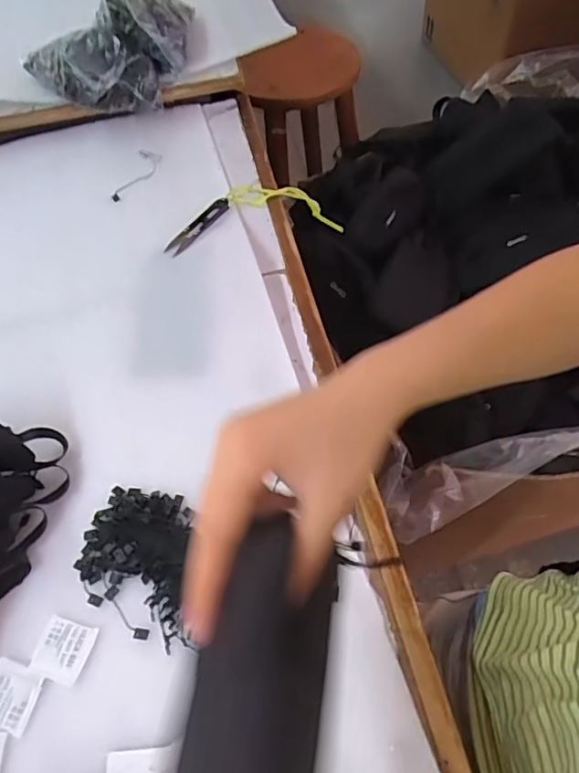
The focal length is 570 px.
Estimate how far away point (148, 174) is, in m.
0.701
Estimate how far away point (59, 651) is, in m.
0.406
